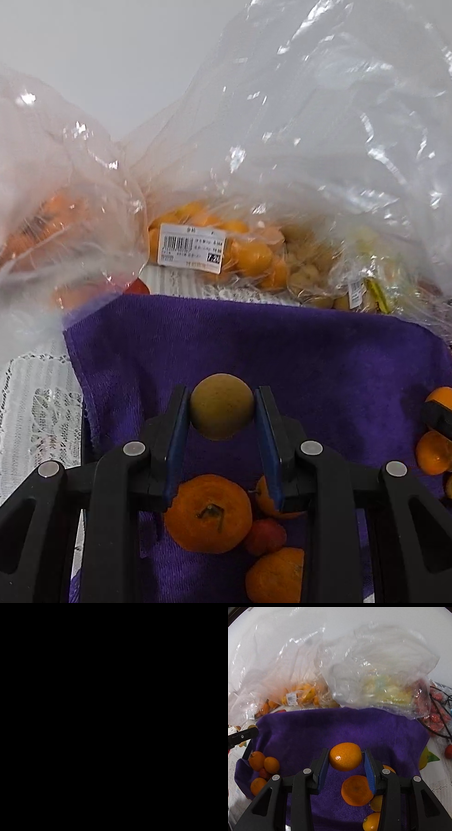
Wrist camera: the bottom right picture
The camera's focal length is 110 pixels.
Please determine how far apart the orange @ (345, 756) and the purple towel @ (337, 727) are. 10.6 cm
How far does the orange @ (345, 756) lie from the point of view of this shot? 9.9 cm
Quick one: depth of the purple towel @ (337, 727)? 20.3 cm
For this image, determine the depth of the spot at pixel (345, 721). 19.9 cm
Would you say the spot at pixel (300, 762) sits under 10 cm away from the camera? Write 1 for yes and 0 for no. 0
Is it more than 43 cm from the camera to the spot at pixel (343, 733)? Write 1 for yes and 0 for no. 0
